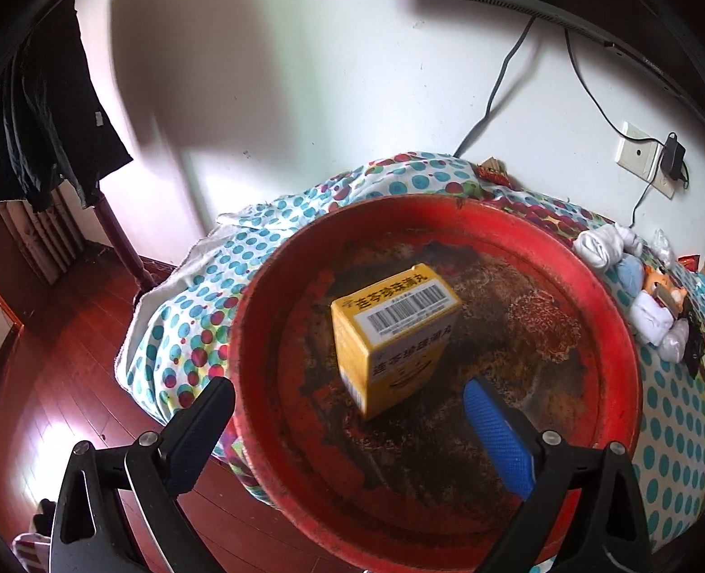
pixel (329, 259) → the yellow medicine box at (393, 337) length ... 168 mm
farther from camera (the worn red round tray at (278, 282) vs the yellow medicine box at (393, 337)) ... the worn red round tray
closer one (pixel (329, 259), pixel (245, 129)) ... pixel (329, 259)
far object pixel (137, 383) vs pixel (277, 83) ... pixel (277, 83)
